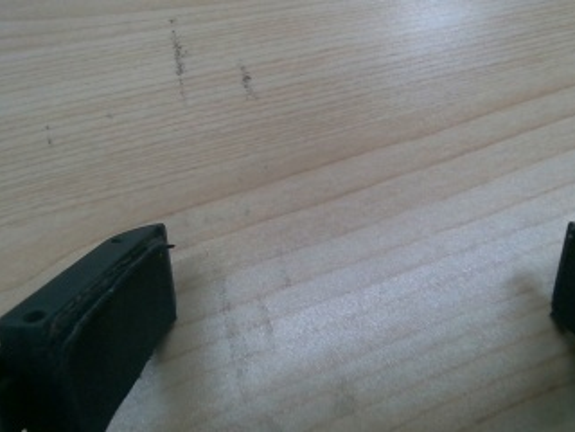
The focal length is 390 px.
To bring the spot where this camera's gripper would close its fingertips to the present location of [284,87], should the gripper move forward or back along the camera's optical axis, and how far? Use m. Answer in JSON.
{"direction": "forward", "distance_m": 0.020}

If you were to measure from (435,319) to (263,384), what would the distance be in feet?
0.147

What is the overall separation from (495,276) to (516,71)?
0.075 meters

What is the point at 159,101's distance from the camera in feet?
0.439

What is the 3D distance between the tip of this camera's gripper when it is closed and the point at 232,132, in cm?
5.2

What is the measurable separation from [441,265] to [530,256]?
24 mm

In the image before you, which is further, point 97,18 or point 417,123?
point 97,18

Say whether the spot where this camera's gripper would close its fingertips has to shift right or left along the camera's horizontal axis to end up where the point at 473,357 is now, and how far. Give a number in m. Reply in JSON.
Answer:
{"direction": "right", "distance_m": 0.025}

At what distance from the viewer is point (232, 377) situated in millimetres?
94

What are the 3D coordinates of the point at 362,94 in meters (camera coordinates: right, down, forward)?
(0.025, -0.040, 0.127)

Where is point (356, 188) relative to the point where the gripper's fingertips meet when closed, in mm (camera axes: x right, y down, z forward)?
(1, -16, 0)

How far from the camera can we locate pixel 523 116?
118 millimetres

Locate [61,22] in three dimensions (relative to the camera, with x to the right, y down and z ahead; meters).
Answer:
(-0.085, -0.074, 0.156)

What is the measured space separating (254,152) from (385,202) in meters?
0.043

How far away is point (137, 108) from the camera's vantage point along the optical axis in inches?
5.24

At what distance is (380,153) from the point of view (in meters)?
0.117

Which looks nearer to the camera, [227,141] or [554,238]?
[554,238]

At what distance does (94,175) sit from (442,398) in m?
0.114

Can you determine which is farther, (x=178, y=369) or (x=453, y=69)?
(x=453, y=69)

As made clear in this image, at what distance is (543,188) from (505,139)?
0.019 m

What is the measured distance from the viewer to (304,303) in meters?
0.099

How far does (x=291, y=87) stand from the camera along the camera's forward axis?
0.431 feet

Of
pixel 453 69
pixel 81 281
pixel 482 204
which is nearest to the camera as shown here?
pixel 81 281

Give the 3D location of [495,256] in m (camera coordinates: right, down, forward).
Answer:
(0.055, 0.011, 0.099)

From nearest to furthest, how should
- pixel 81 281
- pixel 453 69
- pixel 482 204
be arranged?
pixel 81 281, pixel 482 204, pixel 453 69

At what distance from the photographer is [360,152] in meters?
0.117

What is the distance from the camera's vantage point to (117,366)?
0.229 feet
